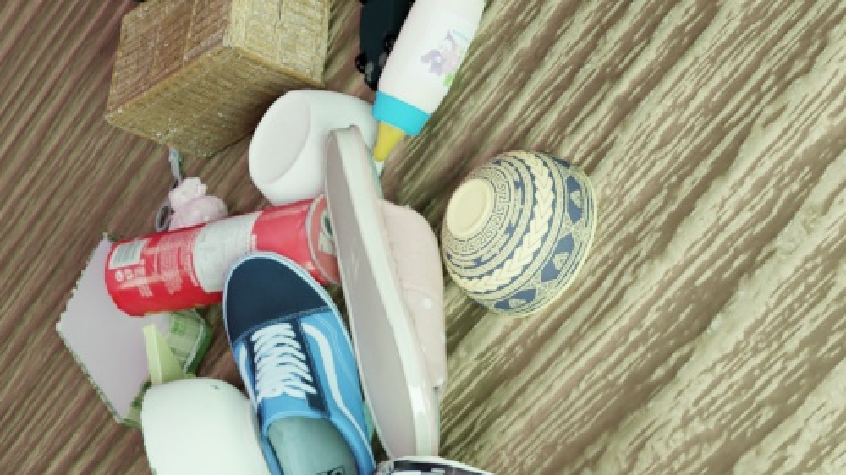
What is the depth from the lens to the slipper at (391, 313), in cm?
107.0
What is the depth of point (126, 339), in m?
1.391
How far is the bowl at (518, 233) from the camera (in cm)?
102.7
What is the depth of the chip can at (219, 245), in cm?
124.3
